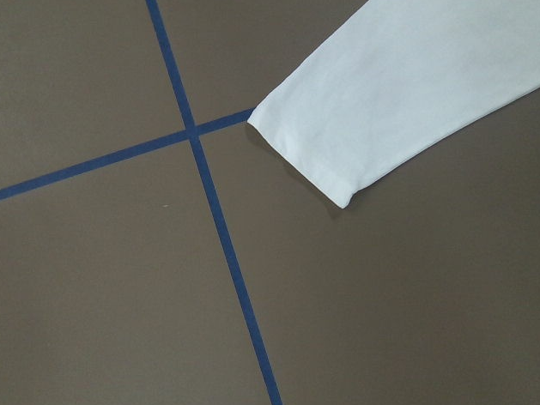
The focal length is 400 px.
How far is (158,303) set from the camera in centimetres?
38.6

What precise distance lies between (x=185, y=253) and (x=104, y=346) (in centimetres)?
12.1

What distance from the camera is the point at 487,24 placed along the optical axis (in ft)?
1.258

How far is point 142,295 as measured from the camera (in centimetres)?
38.6

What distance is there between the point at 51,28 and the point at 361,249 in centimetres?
37.2

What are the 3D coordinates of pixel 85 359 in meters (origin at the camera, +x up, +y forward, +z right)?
(-0.154, 0.387, -0.180)

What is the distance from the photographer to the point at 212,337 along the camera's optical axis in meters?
0.384

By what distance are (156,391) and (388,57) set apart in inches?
15.45

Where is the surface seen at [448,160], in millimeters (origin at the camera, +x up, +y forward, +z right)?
(41, 382, 171)

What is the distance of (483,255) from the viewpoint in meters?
0.380

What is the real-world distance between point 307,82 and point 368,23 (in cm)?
8.2

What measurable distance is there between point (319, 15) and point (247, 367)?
34.8 cm

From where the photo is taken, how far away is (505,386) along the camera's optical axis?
0.377 metres

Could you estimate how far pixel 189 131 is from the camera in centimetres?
38.8

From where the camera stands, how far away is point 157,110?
38.9 centimetres

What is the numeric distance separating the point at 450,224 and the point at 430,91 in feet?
0.422

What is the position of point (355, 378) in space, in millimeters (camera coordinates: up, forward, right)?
(-169, 382, 82)

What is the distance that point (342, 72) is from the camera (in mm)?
385
